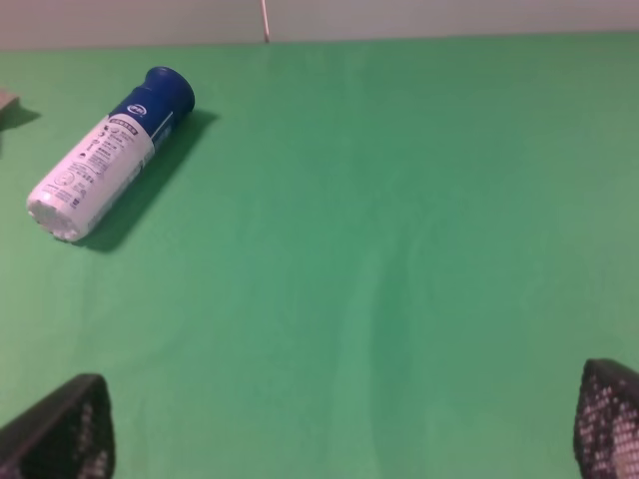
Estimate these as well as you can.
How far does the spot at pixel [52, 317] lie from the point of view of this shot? 420 millimeters
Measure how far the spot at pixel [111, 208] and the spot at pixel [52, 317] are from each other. 106 millimeters
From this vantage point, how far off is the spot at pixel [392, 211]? 475 millimeters
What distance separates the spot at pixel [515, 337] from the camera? 395 millimeters
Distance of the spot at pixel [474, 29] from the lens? 631 millimeters
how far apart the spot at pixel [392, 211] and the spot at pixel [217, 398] 200 millimeters
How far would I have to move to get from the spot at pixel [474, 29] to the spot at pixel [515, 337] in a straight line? 371 millimeters
